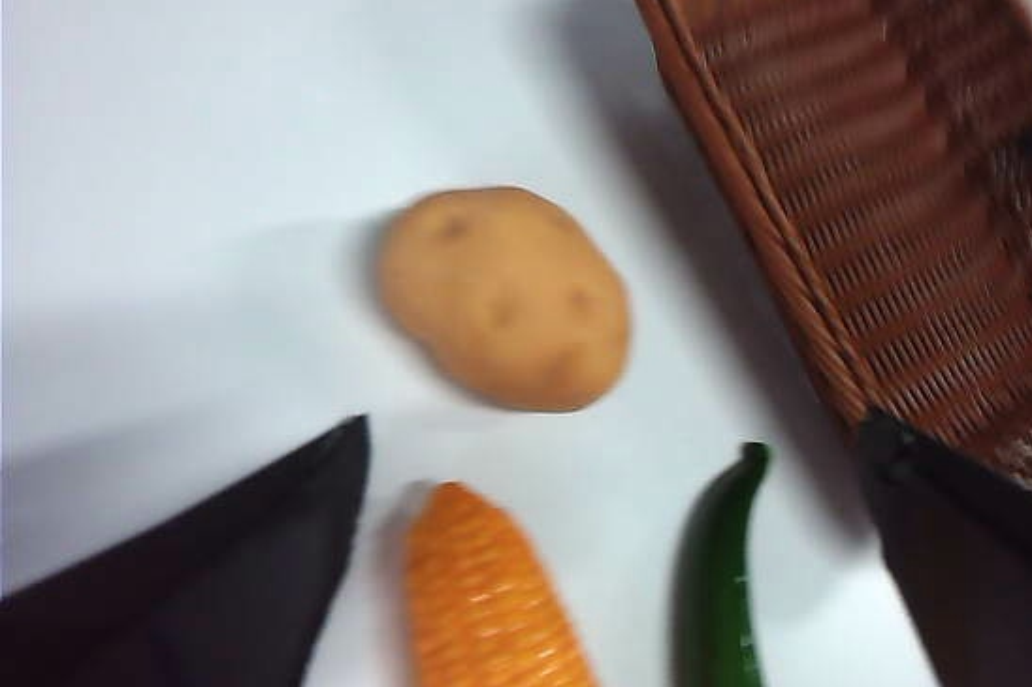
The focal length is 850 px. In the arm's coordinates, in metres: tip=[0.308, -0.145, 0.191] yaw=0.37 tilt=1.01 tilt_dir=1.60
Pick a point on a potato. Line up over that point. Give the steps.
Potato: at (505, 298)
Where the gripper would land: (357, 630)
Gap right in the picture: about 0.017 m
Gap up in the picture: about 0.087 m
Picture right, in the arm's axes = (cos(yaw), sin(yaw)) = (cos(0.37), sin(0.37)) = (0.932, 0.362)
Picture up, in the arm's axes = (-sin(yaw), cos(yaw)) = (-0.362, 0.932)
Move = gap right * picture right + gap up * picture up = 0.017 * (0.932, 0.362) + 0.087 * (-0.362, 0.932) = (-0.016, 0.087) m
Goal = tip + move = (0.308, -0.145) + (-0.016, 0.087) = (0.292, -0.058) m
Distance to move = sqrt((-0.016)^2 + 0.087^2) = 0.088 m
Lined up to begin with (within 0.02 m)? 0.088 >= 0.02, so no
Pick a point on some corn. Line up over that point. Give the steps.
Corn: at (494, 616)
Where the gripper would land: (357, 630)
Gap right in the picture: about 0.024 m
Gap up in the picture: about -0.003 m
Picture right, in the arm's axes = (cos(yaw), sin(yaw)) = (cos(0.37), sin(0.37)) = (0.932, 0.362)
Picture up, in the arm's axes = (-sin(yaw), cos(yaw)) = (-0.362, 0.932)
Move = gap right * picture right + gap up * picture up = 0.024 * (0.932, 0.362) + (-0.003) * (-0.362, 0.932) = (0.023, 0.006) m
Goal = tip + move = (0.308, -0.145) + (0.023, 0.006) = (0.331, -0.139) m
Distance to move = sqrt(0.023^2 + 0.006^2) = 0.024 m
Lined up to begin with (within 0.02 m)? 0.024 >= 0.02, so no
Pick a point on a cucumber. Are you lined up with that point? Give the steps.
Cucumber: at (720, 608)
Where the gripper would land: (357, 630)
Gap right in the picture: about 0.110 m
Gap up in the picture: about 0.010 m
Picture right, in the arm's axes = (cos(yaw), sin(yaw)) = (cos(0.37), sin(0.37)) = (0.932, 0.362)
Picture up, in the arm's axes = (-sin(yaw), cos(yaw)) = (-0.362, 0.932)
Move = gap right * picture right + gap up * picture up = 0.110 * (0.932, 0.362) + 0.010 * (-0.362, 0.932) = (0.099, 0.049) m
Goal = tip + move = (0.308, -0.145) + (0.099, 0.049) = (0.407, -0.096) m
Distance to move = sqrt(0.099^2 + 0.049^2) = 0.110 m
Lined up (within 0.02 m)? 0.110 >= 0.02, so no
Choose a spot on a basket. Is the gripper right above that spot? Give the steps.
Basket: at (923, 175)
Where the gripper would land: (357, 630)
Gap right in the picture: about 0.227 m
Gap up in the picture: about 0.214 m
Picture right, in the arm's axes = (cos(yaw), sin(yaw)) = (cos(0.37), sin(0.37)) = (0.932, 0.362)
Picture up, in the arm's axes = (-sin(yaw), cos(yaw)) = (-0.362, 0.932)
Move = gap right * picture right + gap up * picture up = 0.227 * (0.932, 0.362) + 0.214 * (-0.362, 0.932) = (0.134, 0.282) m
Goal = tip + move = (0.308, -0.145) + (0.134, 0.282) = (0.442, 0.137) m
Distance to move = sqrt(0.134^2 + 0.282^2) = 0.312 m
Lined up (within 0.02 m)? 0.312 >= 0.02, so no
